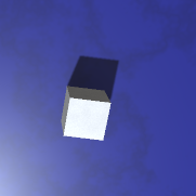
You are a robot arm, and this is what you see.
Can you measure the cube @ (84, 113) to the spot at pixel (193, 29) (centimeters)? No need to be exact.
Estimated: 10 centimeters.

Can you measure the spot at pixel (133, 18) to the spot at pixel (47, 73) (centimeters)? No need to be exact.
Estimated: 7 centimeters.

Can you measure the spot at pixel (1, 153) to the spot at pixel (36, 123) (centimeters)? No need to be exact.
Estimated: 4 centimeters.

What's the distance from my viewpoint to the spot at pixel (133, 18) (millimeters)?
I'd estimate 285 millimeters.

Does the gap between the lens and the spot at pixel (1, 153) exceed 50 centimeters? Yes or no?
no

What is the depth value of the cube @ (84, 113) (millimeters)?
Its depth is about 272 millimeters.

